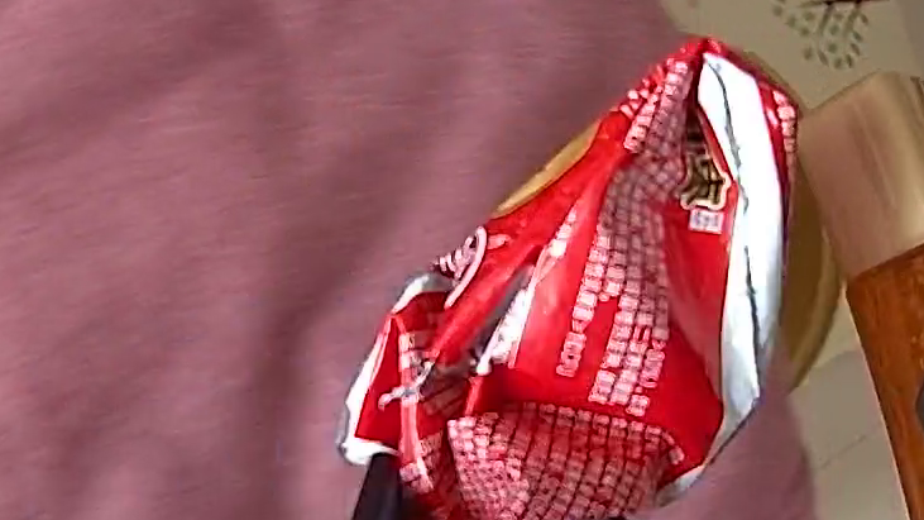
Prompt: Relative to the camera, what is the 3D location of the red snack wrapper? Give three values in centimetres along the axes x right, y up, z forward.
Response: (1.1, -0.8, 9.1)

